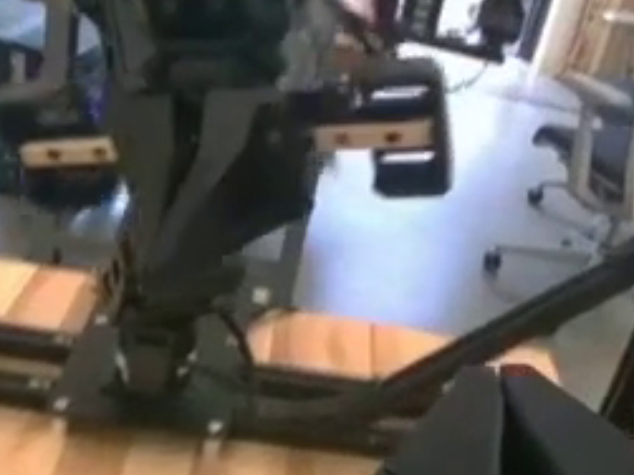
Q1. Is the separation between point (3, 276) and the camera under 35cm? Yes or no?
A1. no

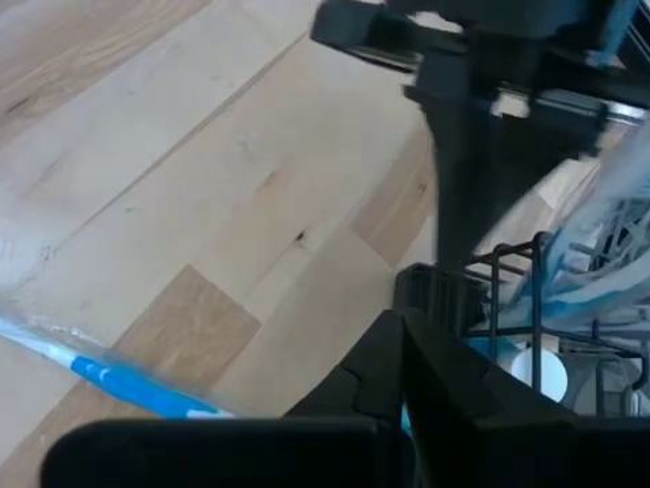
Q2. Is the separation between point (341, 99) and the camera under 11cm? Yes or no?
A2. no

